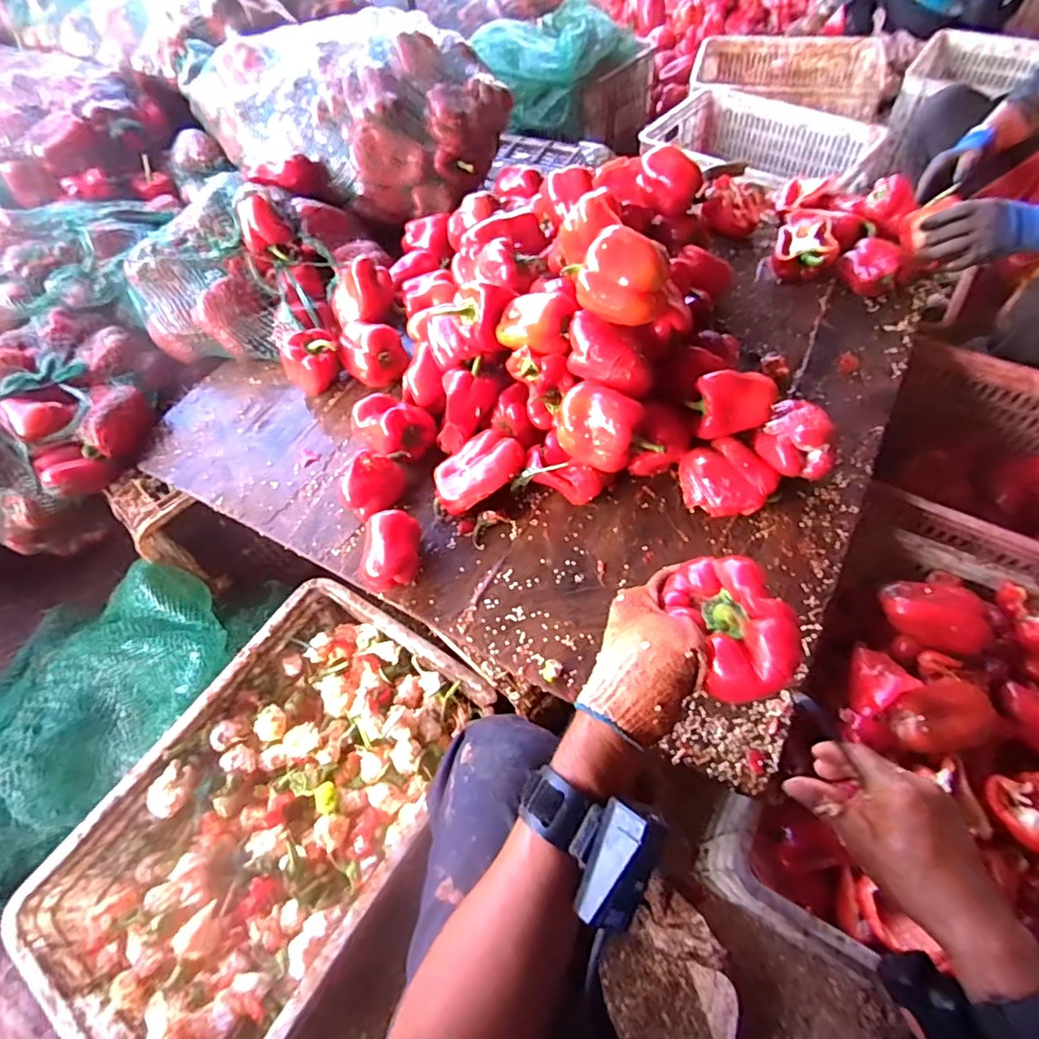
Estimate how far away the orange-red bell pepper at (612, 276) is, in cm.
66.5
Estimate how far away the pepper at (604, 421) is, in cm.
69.2
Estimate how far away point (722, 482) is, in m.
0.707
